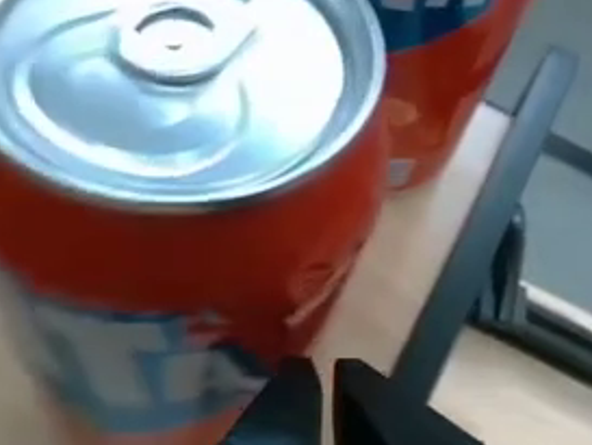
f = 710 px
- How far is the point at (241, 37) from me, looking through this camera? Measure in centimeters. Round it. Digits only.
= 10
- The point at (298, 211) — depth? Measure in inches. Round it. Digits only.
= 4
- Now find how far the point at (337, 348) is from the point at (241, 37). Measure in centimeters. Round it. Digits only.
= 12
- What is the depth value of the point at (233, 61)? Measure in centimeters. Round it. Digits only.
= 10
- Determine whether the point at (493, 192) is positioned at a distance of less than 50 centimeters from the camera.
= yes
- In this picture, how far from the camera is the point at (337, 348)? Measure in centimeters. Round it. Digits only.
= 20
